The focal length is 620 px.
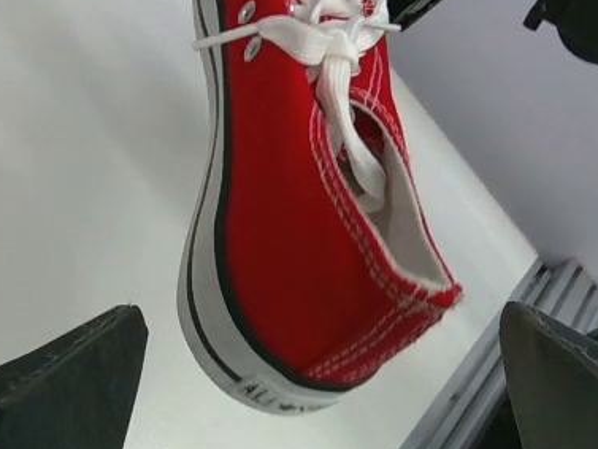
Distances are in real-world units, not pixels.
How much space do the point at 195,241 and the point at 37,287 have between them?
9.57 inches

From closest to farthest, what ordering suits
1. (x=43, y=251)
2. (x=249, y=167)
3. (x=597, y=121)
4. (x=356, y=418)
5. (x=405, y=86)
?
(x=249, y=167) → (x=43, y=251) → (x=356, y=418) → (x=597, y=121) → (x=405, y=86)

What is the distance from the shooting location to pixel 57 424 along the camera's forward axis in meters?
0.10

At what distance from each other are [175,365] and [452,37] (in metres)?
0.56

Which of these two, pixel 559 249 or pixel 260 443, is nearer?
pixel 260 443

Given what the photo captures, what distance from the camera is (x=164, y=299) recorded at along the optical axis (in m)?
0.43

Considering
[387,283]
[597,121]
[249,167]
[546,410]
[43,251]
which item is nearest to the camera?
[546,410]

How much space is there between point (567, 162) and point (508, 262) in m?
0.16

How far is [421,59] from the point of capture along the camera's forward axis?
80.4cm

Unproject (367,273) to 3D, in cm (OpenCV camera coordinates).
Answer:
(1.6, 1.1, 14.1)

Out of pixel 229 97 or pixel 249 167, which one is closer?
pixel 249 167

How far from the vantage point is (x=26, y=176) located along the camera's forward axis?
1.376ft

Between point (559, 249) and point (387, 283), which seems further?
point (559, 249)

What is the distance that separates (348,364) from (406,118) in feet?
2.01

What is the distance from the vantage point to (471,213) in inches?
28.01

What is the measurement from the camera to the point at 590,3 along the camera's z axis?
34.0 centimetres

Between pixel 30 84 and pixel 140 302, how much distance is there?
0.597 feet

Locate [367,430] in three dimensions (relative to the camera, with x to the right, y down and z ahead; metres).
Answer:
(0.053, 0.159, 0.473)

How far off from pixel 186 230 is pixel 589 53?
29.8cm

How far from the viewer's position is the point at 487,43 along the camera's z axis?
75.1 cm

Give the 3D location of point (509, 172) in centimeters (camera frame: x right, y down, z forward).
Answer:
(27.3, -6.7, 79.6)

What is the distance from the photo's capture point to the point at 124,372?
0.444ft

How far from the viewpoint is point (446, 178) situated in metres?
0.72
